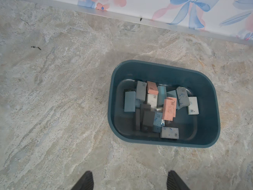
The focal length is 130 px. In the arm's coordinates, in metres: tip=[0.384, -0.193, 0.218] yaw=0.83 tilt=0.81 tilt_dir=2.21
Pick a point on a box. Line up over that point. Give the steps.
Box: pixel (203, 121)
Going straight down, the gripper lands at: (112, 157)
Gap right in the picture ≈ 0.219 m
Gap up in the picture ≈ 0.078 m
Picture right, in the arm's axes = (cos(yaw), sin(yaw)) = (cos(0.83), sin(0.83)) = (0.675, 0.738)
Picture up, in the arm's axes = (-sin(yaw), cos(yaw)) = (-0.738, 0.675)
Move = gap right × picture right + gap up × picture up = 0.219 × (0.675, 0.738) + 0.078 × (-0.738, 0.675) = (0.090, 0.214) m
New position = tip + move = (0.384, -0.193) + (0.090, 0.214) = (0.474, 0.021) m
Distance to move = √(0.090² + 0.214²) = 0.232 m
Lined up already (within 0.02 m)? 0.232 ≥ 0.02, so no
